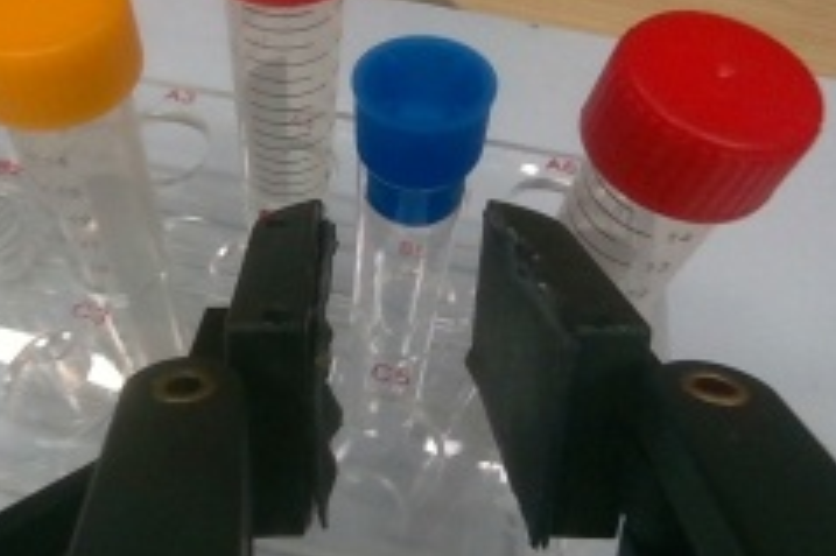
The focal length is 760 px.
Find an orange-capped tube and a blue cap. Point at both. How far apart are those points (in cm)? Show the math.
Orange-capped tube: at (36, 8), depth ≈ 8.3 cm
Blue cap: at (424, 78), depth ≈ 7.3 cm
Gap across the image ≈ 4.2 cm
Depth gap = 8.3 - 7.3 = 1.0 cm
Total distance = sqrt(gap across the image^2 + depth gap^2) = sqrt(4.2^2 + 1.0^2) = 4.3 cm
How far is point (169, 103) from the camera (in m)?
0.147
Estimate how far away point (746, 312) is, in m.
0.209
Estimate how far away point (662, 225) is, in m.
0.079
